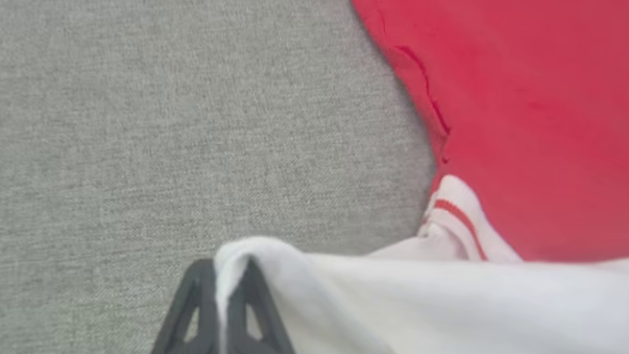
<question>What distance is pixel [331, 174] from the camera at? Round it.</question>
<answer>17cm</answer>
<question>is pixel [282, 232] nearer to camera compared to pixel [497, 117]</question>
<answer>yes</answer>
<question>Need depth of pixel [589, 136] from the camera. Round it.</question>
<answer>19cm</answer>
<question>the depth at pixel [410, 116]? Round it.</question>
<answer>19cm</answer>
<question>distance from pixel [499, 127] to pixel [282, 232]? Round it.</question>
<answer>9cm</answer>
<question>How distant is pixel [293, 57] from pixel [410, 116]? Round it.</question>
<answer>5cm</answer>
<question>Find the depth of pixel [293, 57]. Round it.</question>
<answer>20cm</answer>
